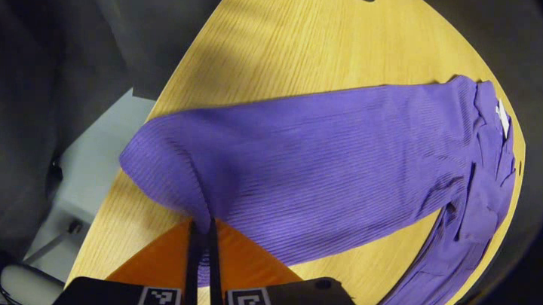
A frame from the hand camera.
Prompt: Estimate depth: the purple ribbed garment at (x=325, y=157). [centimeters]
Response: Maybe 16.7 cm.

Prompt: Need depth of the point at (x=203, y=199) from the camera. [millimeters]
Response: Roughly 130 mm.

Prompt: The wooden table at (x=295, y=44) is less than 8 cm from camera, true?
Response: No

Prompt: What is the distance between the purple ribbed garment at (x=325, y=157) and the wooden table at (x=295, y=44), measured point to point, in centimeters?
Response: Somewhere around 10.5 cm.

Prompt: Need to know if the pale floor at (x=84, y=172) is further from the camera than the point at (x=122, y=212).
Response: Yes

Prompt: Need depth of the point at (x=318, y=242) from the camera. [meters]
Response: About 0.157 m from the camera.

